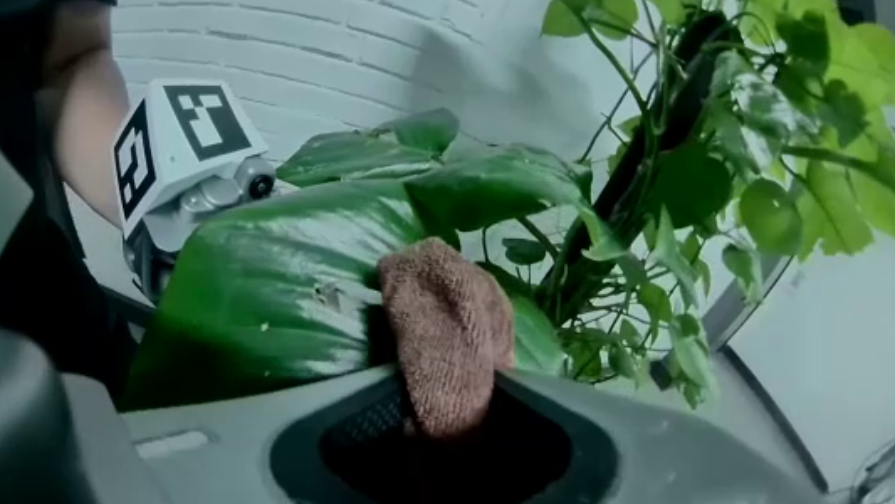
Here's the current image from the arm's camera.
From end to end, how long is the brown terry cloth (inches)? -> 3.0 inches.
